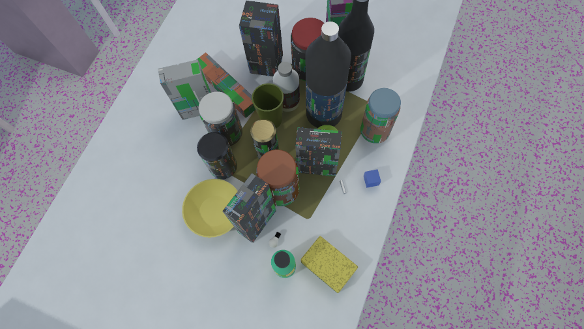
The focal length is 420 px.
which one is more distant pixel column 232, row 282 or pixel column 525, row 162 pixel column 525, row 162
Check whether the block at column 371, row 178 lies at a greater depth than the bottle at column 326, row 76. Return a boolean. true
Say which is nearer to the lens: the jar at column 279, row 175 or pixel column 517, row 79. the jar at column 279, row 175
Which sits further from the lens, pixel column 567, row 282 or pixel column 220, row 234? pixel column 567, row 282
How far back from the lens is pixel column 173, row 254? 91.3 centimetres
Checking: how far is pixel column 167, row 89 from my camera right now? 89.9 centimetres
